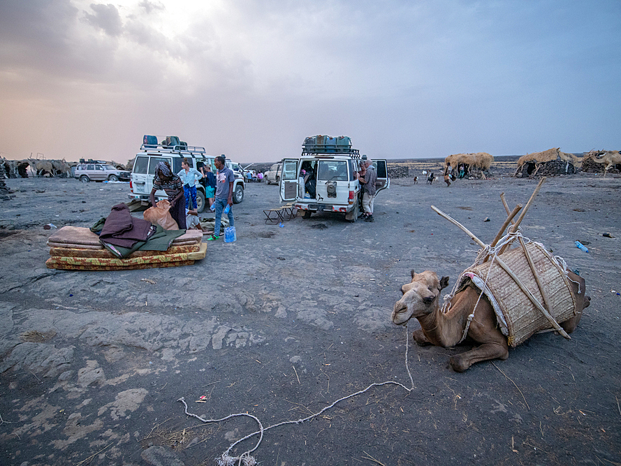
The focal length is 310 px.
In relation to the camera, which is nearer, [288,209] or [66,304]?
[66,304]

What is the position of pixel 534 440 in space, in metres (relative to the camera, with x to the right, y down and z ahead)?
(1.67, 1.55, 2.30)

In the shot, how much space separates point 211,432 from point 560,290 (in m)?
3.66

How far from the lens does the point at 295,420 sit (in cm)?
254

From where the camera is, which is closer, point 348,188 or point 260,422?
point 260,422

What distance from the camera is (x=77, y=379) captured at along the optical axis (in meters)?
3.02

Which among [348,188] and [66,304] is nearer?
[66,304]

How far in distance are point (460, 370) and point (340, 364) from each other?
3.81 feet

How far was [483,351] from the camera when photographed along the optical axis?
119 inches

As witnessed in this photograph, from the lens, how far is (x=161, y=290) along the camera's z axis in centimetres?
485

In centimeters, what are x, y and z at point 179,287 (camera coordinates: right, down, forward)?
(-205, 86, 496)

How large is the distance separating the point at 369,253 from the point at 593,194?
1526cm

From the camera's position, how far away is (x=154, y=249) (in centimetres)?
558

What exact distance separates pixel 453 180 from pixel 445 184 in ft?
10.8

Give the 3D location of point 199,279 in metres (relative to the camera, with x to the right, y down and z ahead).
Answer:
(-1.86, 0.77, 5.28)

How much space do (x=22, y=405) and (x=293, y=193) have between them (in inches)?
333

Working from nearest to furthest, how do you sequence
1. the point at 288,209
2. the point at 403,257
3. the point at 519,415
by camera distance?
the point at 519,415 < the point at 403,257 < the point at 288,209

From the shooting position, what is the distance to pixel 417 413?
2583 millimetres

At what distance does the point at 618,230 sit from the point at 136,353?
444 inches

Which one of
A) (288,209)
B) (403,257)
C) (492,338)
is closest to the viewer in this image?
(492,338)

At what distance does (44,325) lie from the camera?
380cm

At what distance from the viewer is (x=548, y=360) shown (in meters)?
3.16

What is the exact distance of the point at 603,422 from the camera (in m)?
2.41
